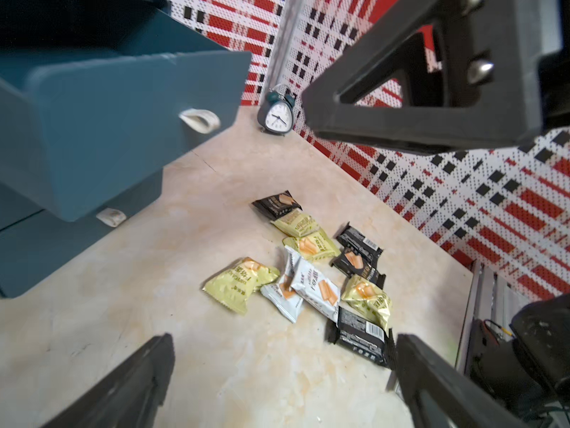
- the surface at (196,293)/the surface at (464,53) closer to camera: the surface at (464,53)
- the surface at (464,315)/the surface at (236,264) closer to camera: the surface at (236,264)
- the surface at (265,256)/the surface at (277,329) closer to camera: the surface at (277,329)
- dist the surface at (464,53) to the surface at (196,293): 288mm
